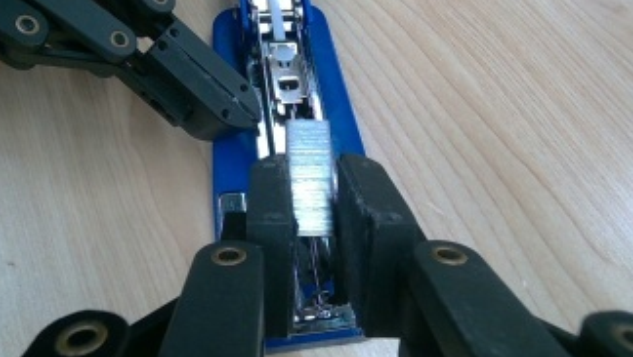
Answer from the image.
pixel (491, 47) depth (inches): 8
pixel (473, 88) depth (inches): 7
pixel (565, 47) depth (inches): 8
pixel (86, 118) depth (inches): 6
